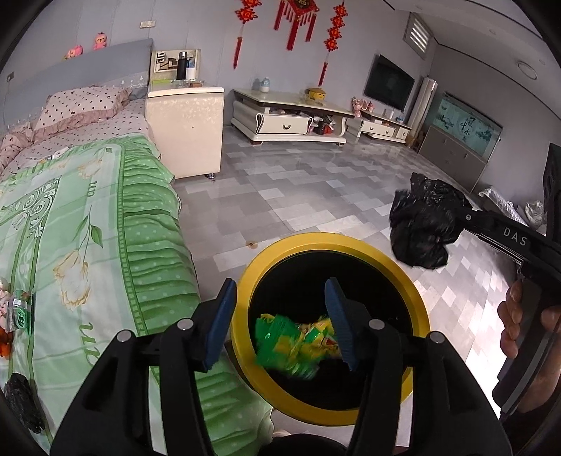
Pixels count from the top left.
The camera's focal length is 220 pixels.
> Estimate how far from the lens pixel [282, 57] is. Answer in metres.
1.948 metres
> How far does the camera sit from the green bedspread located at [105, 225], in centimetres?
27.4 centimetres
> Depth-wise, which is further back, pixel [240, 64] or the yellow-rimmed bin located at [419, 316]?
pixel [240, 64]
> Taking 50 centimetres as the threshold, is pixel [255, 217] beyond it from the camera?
yep
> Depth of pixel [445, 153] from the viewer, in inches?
127.1 inches
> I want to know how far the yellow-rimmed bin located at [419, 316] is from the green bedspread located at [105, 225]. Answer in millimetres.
510 millimetres
